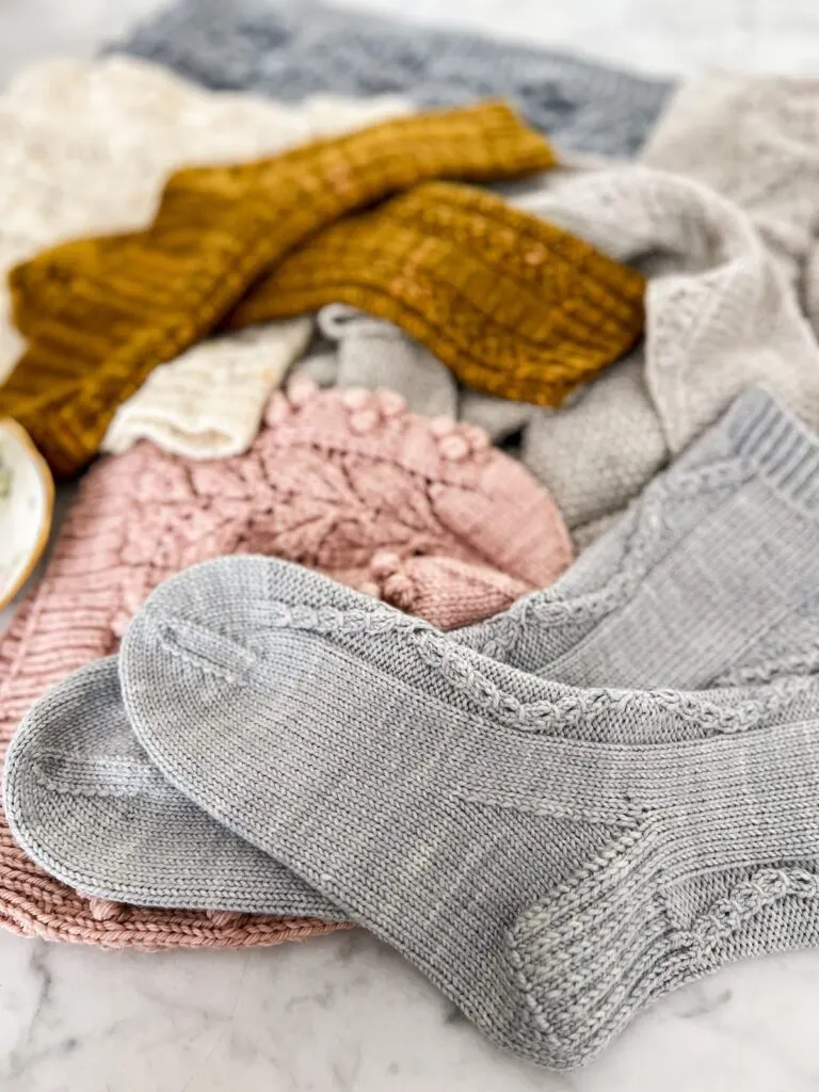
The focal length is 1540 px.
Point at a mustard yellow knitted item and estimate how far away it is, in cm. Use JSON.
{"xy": [467, 290], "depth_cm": 72.1}
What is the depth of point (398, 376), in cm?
71.4
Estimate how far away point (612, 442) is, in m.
0.702
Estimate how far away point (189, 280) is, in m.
0.737
